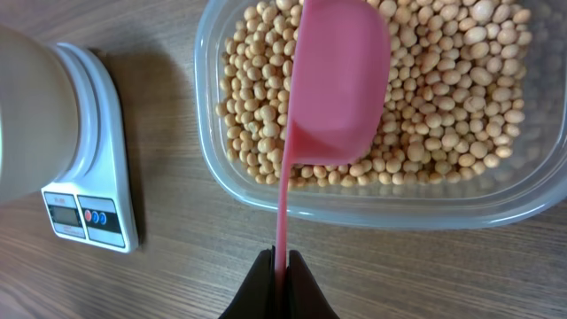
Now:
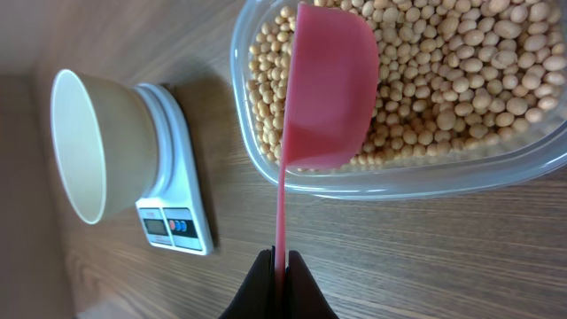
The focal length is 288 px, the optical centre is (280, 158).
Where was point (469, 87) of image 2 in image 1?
[441, 124]
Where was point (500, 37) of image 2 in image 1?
[473, 82]
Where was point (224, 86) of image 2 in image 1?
[173, 67]
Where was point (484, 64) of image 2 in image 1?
[456, 104]
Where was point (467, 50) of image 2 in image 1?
[443, 87]
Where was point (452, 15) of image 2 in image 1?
[434, 50]
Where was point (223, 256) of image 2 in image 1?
[149, 255]
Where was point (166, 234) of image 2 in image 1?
[78, 225]
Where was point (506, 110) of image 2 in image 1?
[469, 151]
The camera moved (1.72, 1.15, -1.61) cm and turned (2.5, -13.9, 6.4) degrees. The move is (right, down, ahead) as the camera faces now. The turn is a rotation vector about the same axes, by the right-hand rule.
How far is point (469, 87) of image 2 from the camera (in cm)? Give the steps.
Same point in image 1: (441, 124)
Lens distortion: small
Without the rotation = (441, 124) rotated by (-2.5, 13.9, -6.4) degrees = (542, 106)
Parallax in x = 542 − 469 = 73 px
Pixels from centre = 542 − 280 = 262 px
Depth = (focal length × move right − pixels from centre × move ahead) / parallax = (288 × 1.72 − 262 × (-1.61)) / 73 = (495.36 − (-421.82)) / 73 = 917.18 / 73 = 12.6 cm
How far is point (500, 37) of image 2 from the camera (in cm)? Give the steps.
Same point in image 1: (473, 82)
Lens distortion: small
Without the rotation = (473, 82) rotated by (-2.5, 13.9, -6.4) degrees = (580, 50)
Parallax in x = 580 − 500 = 80 px
Pixels from centre = 580 − 280 = 300 px
Depth = (focal length × move right − pixels from centre × move ahead) / parallax = (288 × 1.72 − 300 × (-1.61)) / 80 = (495.36 − (-483)) / 80 = 978.36 / 80 = 12.2 cm
